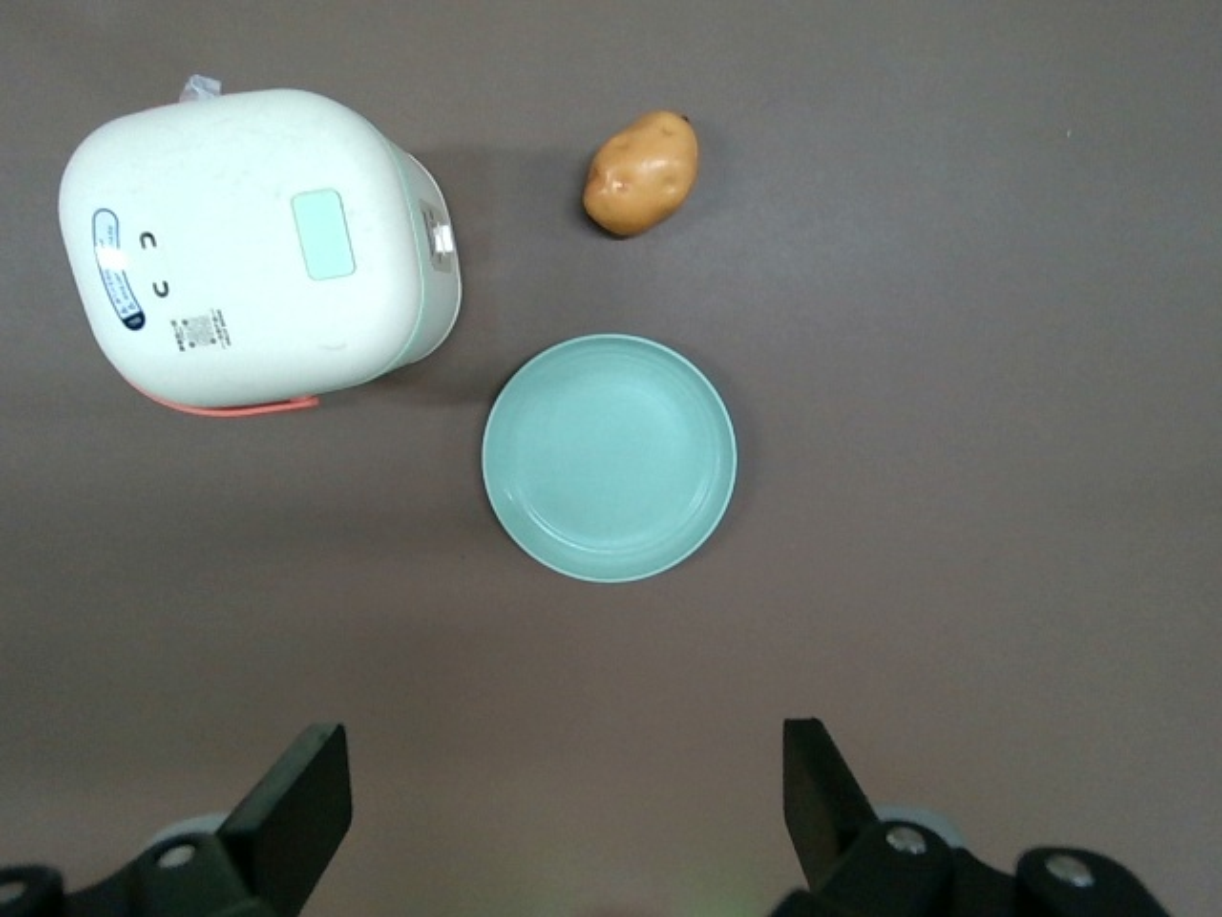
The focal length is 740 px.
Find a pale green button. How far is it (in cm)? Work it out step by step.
Position in the image: (316, 209)
Opposite edges: (314, 192), (333, 278)
Size in the image = √((333 - 314)² + (278 - 192)²) = 88 px
Actual size ≈ 4.4 cm
Depth = focal length × actual size / size in the image = 740 × 4.4 / 88 = 37.0 cm
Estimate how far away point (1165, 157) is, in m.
0.547
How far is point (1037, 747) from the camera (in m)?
0.648
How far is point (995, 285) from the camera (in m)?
0.567
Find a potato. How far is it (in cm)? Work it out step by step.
Position in the image: (642, 172)
Opposite edges: (588, 211), (696, 139)
Size in the image = √((696 - 588)² + (211 - 139)²) = 130 px
Actual size ≈ 8.9 cm
Depth = focal length × actual size / size in the image = 740 × 8.9 / 130 = 50.7 cm
